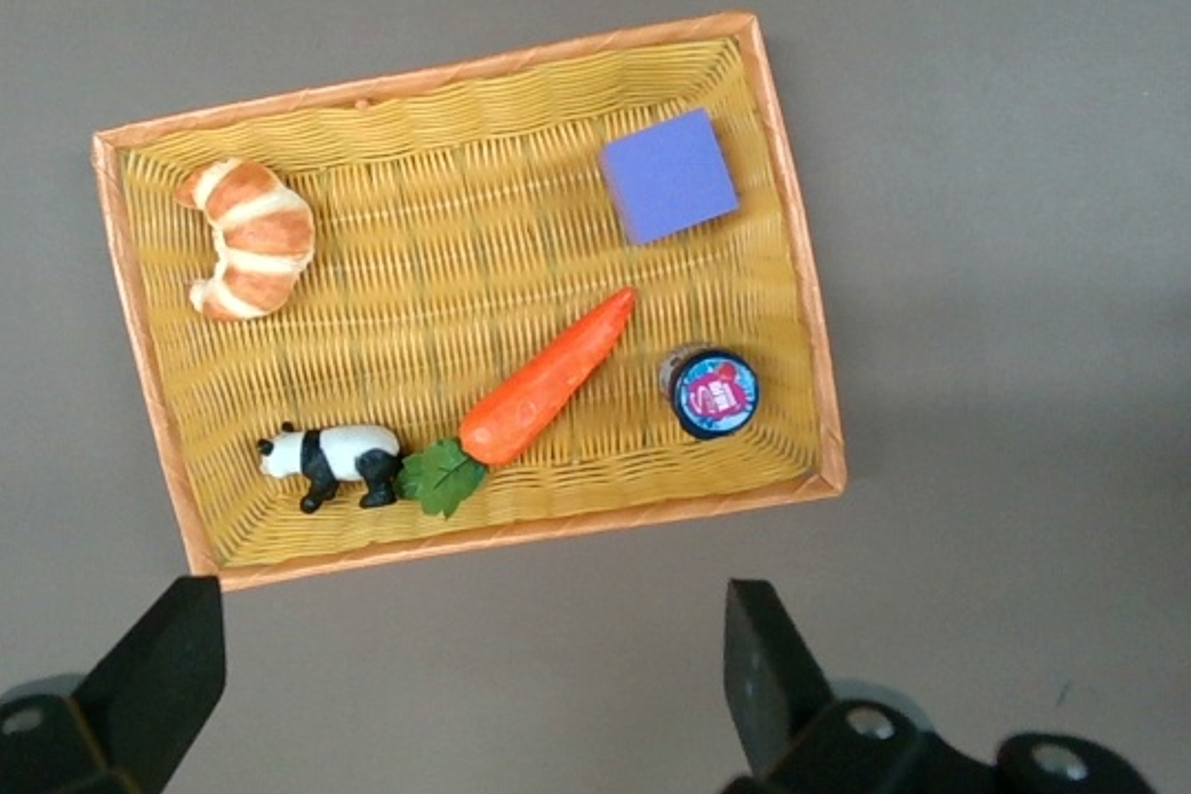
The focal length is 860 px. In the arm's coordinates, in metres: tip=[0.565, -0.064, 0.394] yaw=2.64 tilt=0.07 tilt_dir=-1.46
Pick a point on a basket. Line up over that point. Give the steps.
Basket: at (455, 188)
Spot straight below the gripper: (536, 391)
Offset right in the picture: about -0.051 m
Offset up in the picture: about 0.128 m
Picture right, in the arm's axes = (cos(yaw), sin(yaw)) = (cos(2.64), sin(2.64)) = (-0.877, 0.481)
Picture up, in the arm's axes = (-sin(yaw), cos(yaw)) = (-0.481, -0.877)
Move = offset right * picture right + offset up * picture up = -0.051 * (-0.877, 0.481) + 0.128 * (-0.481, -0.877) = (-0.017, -0.137) m
Goal = tip + move = (0.565, -0.064) + (-0.017, -0.137) = (0.548, -0.201) m
Length of the move = sqrt((-0.017)^2 + (-0.137)^2) = 0.138 m
Lined up to begin with (within 0.02 m)? 0.138 >= 0.02, so no
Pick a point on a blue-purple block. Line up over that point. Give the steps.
Blue-purple block: at (664, 170)
Spot straight below the gripper: (536, 391)
Offset right in the picture: about 0.076 m
Offset up in the picture: about 0.128 m
Picture right, in the arm's axes = (cos(yaw), sin(yaw)) = (cos(2.64), sin(2.64)) = (-0.877, 0.481)
Picture up, in the arm's axes = (-sin(yaw), cos(yaw)) = (-0.481, -0.877)
Move = offset right * picture right + offset up * picture up = 0.076 * (-0.877, 0.481) + 0.128 * (-0.481, -0.877) = (-0.128, -0.076) m
Goal = tip + move = (0.565, -0.064) + (-0.128, -0.076) = (0.437, -0.140) m
Length of the move = sqrt((-0.128)^2 + (-0.076)^2) = 0.149 m
Lined up to begin with (within 0.02 m)? 0.149 >= 0.02, so no
